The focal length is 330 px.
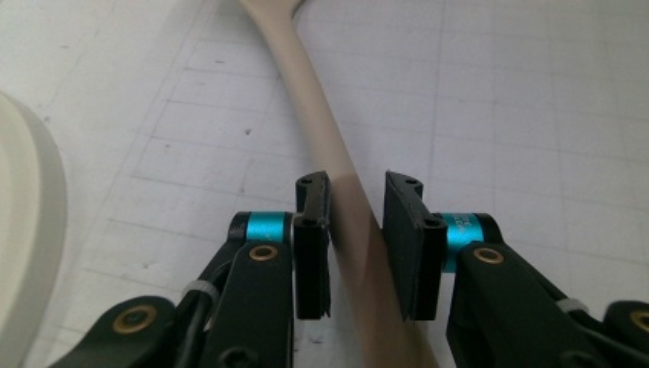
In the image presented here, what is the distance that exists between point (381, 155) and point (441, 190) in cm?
2.7

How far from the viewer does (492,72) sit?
14.6 cm

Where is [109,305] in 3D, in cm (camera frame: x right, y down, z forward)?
(-7.7, 4.4, 11.8)

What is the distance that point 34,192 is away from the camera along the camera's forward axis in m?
0.13

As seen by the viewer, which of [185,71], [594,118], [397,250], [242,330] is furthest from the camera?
[185,71]

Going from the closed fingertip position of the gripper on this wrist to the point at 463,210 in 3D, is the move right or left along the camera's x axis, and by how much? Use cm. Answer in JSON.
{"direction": "right", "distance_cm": 4.1}

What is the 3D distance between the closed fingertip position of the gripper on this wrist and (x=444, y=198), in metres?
0.04

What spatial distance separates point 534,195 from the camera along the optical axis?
12.2 centimetres

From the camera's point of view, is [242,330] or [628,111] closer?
[242,330]

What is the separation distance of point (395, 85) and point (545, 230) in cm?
8.2

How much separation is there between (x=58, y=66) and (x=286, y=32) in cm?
12.0

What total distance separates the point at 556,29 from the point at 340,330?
0.537ft

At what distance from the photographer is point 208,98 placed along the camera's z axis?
0.15 meters

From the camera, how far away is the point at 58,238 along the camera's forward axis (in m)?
0.13

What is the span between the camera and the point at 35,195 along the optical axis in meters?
0.13

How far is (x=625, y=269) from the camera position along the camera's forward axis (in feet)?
0.36

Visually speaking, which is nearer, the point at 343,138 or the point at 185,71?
the point at 343,138

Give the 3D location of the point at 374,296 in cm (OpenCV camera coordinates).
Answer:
(1.3, 3.0, 9.0)

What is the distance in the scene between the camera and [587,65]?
144 mm

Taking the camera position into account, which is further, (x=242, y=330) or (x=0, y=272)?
(x=0, y=272)

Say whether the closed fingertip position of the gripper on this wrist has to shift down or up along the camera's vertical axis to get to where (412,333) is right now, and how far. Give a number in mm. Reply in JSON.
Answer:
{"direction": "down", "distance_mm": 32}

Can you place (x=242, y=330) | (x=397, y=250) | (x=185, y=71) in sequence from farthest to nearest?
1. (x=185, y=71)
2. (x=397, y=250)
3. (x=242, y=330)

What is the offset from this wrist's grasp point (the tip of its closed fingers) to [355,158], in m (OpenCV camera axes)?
(0.003, -0.017, 0.018)

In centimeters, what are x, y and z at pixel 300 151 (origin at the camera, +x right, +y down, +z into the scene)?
(-1.0, -1.4, 13.6)

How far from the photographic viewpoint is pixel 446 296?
0.316 feet

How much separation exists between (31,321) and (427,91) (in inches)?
6.81

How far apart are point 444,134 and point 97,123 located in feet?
0.51
